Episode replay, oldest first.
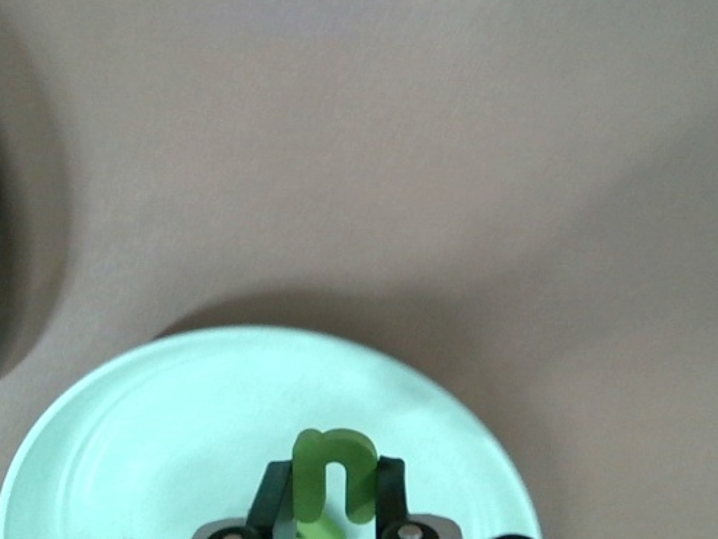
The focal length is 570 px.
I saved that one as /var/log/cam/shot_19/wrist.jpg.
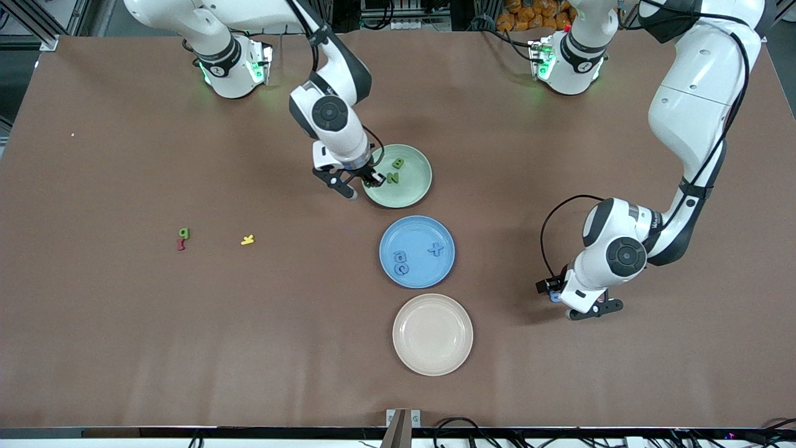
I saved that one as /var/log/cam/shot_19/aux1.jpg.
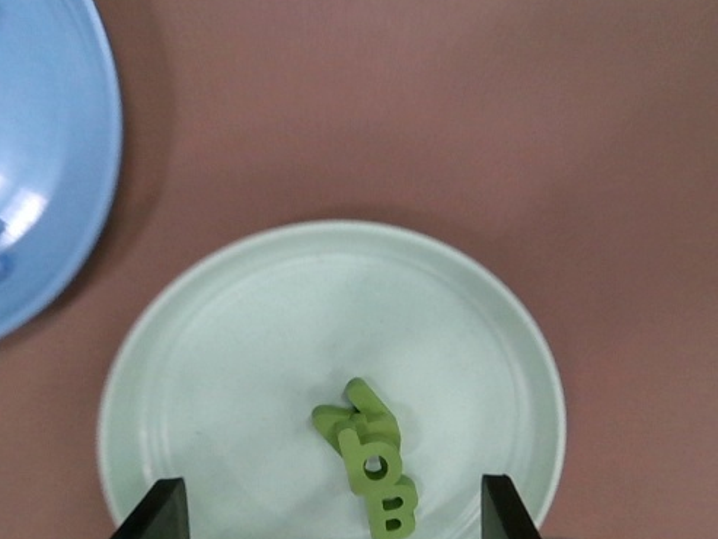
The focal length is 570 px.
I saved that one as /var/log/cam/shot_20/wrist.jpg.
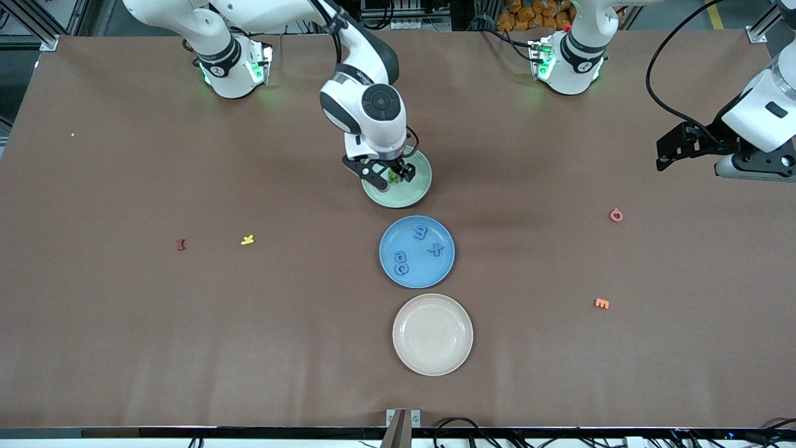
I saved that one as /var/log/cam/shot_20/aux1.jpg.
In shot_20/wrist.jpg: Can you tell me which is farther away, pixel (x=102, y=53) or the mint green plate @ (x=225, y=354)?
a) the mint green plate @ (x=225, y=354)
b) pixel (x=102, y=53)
a) the mint green plate @ (x=225, y=354)

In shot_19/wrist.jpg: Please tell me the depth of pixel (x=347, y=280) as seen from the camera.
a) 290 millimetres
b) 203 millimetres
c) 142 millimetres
b) 203 millimetres

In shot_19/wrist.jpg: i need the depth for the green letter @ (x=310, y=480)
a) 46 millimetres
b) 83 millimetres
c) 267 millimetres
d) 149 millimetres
d) 149 millimetres

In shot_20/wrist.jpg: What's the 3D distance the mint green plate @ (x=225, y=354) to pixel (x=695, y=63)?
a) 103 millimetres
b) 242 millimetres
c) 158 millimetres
b) 242 millimetres

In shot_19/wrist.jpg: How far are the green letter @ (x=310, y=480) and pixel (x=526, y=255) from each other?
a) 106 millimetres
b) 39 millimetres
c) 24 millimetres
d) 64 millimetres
a) 106 millimetres

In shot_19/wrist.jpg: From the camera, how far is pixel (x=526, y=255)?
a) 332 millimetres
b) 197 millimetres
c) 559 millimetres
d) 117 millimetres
b) 197 millimetres

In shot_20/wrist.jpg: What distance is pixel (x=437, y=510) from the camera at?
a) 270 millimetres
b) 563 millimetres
a) 270 millimetres

